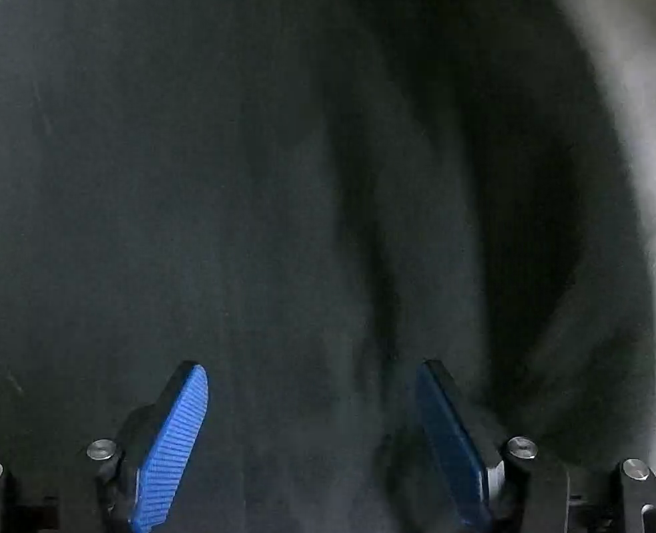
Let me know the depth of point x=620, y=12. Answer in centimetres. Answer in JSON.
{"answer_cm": 12.3}

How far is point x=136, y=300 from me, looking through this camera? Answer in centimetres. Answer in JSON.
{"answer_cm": 17.9}

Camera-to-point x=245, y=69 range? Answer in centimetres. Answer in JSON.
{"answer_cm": 18.0}

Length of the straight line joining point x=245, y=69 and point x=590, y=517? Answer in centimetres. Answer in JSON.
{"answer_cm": 21.0}

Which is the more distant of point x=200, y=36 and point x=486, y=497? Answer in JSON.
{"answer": "point x=200, y=36"}

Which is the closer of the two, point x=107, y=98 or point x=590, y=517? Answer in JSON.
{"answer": "point x=590, y=517"}

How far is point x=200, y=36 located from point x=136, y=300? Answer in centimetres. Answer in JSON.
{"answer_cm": 14.6}

